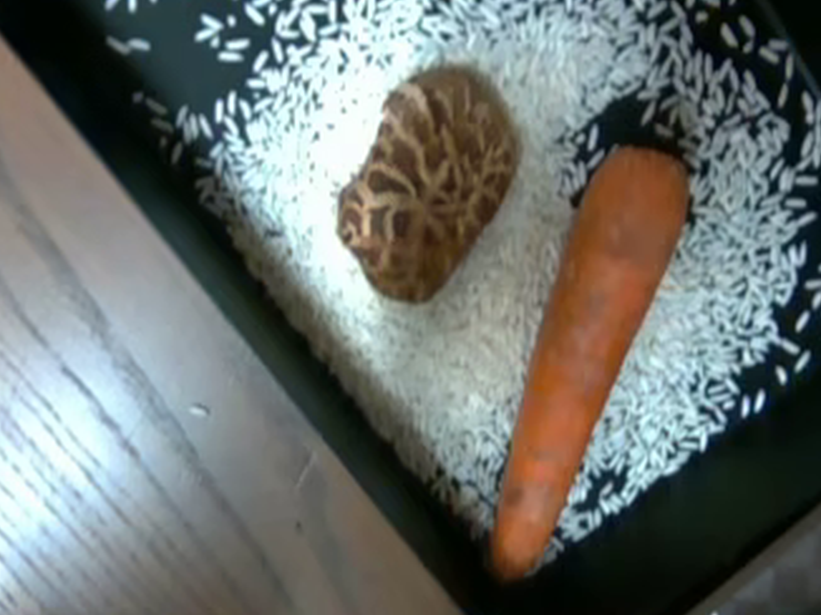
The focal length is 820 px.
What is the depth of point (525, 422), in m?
0.243
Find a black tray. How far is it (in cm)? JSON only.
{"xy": [625, 580], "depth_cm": 25.1}
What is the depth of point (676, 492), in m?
0.262
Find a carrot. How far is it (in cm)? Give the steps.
Position in the image: (635, 200)
Edges: (511, 577), (652, 152)
Apparent size = sqrt((652 - 511)**2 + (577 - 152)**2) = 448 px
Physical size ~ 13.0 cm
Distance from the camera = focal length * physical size / apparent size = 820 * 13.0 / 448 = 23.8 cm
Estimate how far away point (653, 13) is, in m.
0.233
